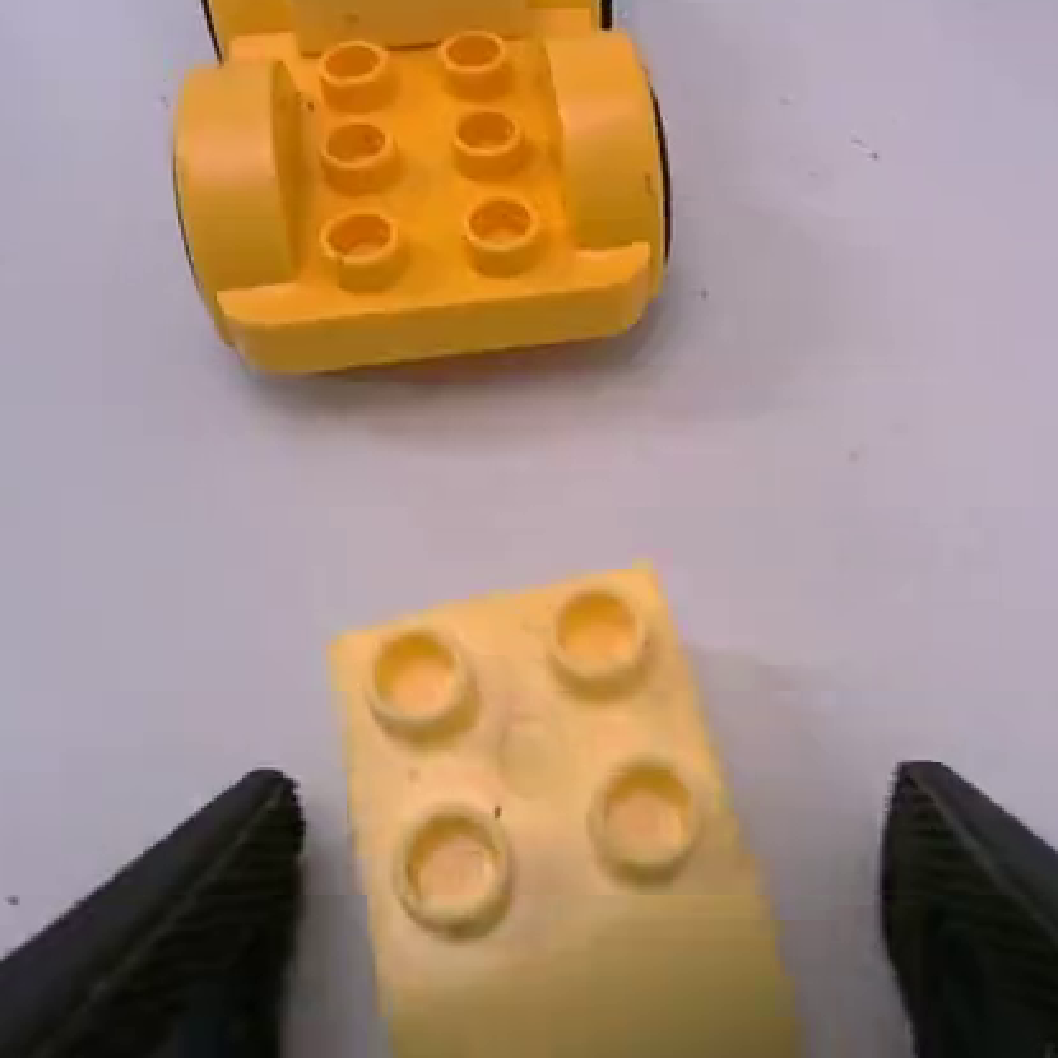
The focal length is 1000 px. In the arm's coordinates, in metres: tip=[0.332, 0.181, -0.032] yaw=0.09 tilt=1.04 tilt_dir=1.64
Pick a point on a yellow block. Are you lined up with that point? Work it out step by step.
Yellow block: at (567, 898)
Spot straight below the gripper: (601, 824)
Offset right in the picture ≈ -0.004 m
Offset up in the picture ≈ -0.009 m
Picture right, in the arm's axes = (cos(yaw), sin(yaw)) = (cos(0.09), sin(0.09)) = (0.996, 0.090)
Picture up, in the arm's axes = (-sin(yaw), cos(yaw)) = (-0.090, 0.996)
Move = offset right · picture right + offset up · picture up = -0.004 · (0.996, 0.090) + (-0.009) · (-0.090, 0.996) = (-0.003, -0.009) m
Target = tip + move = (0.332, 0.181) + (-0.003, -0.009) = (0.329, 0.172) m
Distance to move = √((-0.003)² + (-0.009)²) = 0.009 m
Lined up (within 0.02 m)? 0.009 < 0.02, so yes
